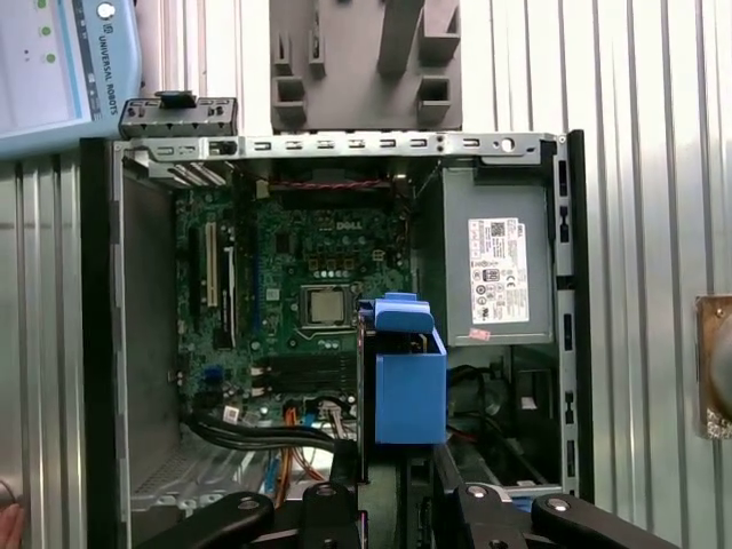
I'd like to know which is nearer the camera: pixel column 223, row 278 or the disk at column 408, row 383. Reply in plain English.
Comparing pixel column 223, row 278 and the disk at column 408, row 383, the smaller distance from the camera belongs to the disk at column 408, row 383.
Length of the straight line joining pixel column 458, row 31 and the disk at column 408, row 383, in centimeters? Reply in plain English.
The real-world distance between pixel column 458, row 31 and the disk at column 408, row 383 is approximately 43.8cm.
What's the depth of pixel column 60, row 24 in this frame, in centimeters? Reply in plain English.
Pixel column 60, row 24 has a depth from the camera of 45.1cm.
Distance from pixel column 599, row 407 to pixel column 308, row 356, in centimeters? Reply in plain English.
Pixel column 308, row 356 and pixel column 599, row 407 sit about 32.5cm from each other.
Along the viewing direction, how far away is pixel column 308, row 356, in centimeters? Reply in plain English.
Seen from the camera, pixel column 308, row 356 lies at a depth of 46.6cm.
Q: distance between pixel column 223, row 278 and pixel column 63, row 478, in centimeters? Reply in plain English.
Going straight from pixel column 223, row 278 to pixel column 63, row 478 covers 30.2cm.
